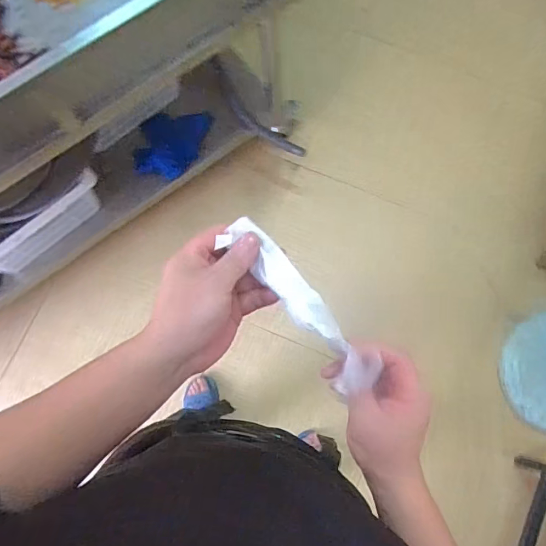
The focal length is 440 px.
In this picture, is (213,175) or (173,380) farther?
(213,175)

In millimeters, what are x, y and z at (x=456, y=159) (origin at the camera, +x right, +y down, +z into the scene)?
(693, -418, 1653)

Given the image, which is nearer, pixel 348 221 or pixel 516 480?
pixel 516 480

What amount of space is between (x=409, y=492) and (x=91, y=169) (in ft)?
3.447

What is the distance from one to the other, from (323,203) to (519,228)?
0.645 meters

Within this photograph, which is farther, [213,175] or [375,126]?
[375,126]

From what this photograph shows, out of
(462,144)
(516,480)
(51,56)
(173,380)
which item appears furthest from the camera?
(462,144)

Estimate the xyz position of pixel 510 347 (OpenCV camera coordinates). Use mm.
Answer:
(726, 229, 1271)

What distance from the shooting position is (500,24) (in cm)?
163.3

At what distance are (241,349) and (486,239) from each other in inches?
34.57

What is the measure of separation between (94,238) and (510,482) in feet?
4.487

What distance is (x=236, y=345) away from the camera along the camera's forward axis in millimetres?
1327

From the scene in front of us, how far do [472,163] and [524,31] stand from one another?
1.638ft

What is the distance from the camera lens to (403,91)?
5.626 ft

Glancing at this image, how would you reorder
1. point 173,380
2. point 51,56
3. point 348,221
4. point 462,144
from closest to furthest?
1. point 173,380
2. point 51,56
3. point 348,221
4. point 462,144

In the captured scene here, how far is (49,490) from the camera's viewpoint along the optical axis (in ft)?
1.044

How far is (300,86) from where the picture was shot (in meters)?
1.688

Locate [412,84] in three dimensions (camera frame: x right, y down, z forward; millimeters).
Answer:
(533, -703, 1711)

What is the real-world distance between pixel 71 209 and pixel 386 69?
1229mm

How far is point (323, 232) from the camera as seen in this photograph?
1.493 metres

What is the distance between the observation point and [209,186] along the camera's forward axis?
54.20 inches

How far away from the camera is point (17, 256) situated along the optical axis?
45.11 inches

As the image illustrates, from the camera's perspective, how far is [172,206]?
1356 millimetres
